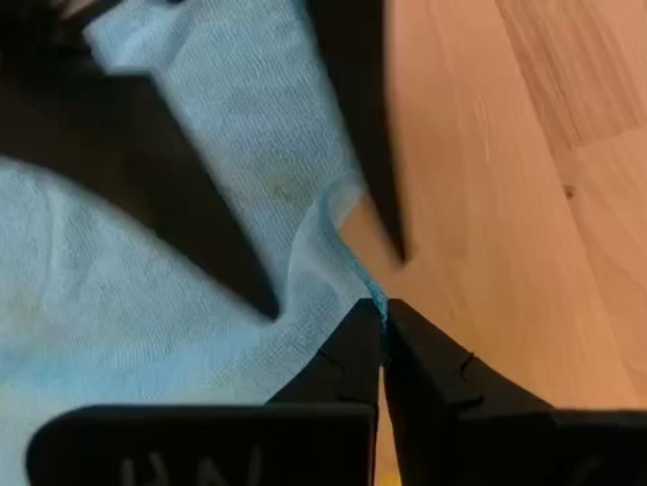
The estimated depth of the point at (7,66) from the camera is 0.08 meters.
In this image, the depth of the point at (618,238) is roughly 0.15 meters.
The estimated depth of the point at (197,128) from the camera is 0.20 meters.
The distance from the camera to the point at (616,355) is 0.15 meters.
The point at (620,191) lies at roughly 0.15 meters from the camera.
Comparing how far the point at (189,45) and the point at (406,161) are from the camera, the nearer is the point at (406,161).
